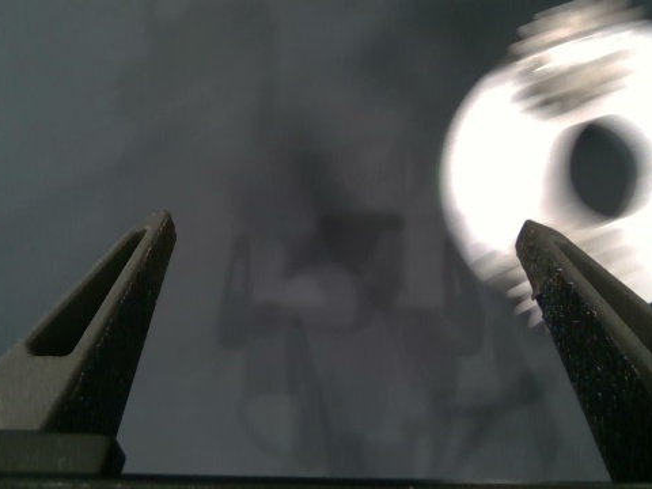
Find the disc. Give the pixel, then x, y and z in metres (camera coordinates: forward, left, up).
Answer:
[500,150], at (0.216, -0.084, 0.046)

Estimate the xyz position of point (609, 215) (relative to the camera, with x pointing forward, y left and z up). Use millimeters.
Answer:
(223, -140, 15)

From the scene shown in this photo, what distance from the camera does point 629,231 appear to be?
217 millimetres

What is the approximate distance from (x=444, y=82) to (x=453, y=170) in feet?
0.147

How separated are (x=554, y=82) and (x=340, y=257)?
0.133 metres

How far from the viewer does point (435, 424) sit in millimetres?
230

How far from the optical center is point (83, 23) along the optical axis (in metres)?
0.220

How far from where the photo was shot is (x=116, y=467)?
6.1cm

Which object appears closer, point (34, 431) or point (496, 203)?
point (34, 431)

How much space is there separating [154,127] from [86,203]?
0.176ft

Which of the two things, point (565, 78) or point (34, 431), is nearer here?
point (34, 431)

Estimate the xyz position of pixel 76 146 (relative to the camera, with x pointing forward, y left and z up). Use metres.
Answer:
(0.223, 0.130, 0.051)

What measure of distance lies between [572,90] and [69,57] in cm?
25.1

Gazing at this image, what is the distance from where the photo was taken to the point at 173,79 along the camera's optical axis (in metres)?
0.221

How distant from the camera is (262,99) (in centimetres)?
22.2

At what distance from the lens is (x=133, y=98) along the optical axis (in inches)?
8.73

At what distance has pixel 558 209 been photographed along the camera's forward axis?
0.719 feet
